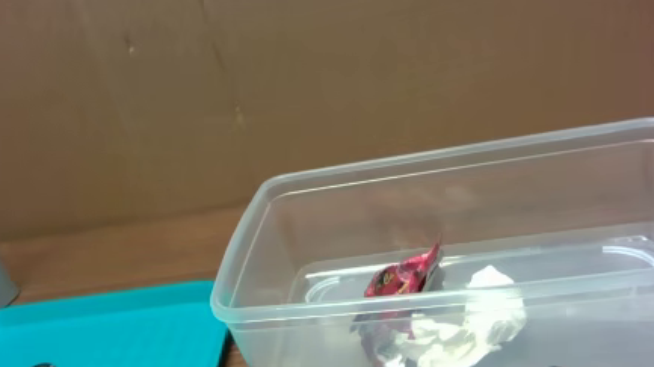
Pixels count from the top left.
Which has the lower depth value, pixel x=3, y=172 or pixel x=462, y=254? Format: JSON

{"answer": "pixel x=462, y=254"}

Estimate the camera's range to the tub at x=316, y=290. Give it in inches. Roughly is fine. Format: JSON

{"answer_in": 17}

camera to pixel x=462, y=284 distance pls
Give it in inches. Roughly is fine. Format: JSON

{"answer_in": 16}

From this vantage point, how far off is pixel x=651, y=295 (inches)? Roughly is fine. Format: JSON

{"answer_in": 9}

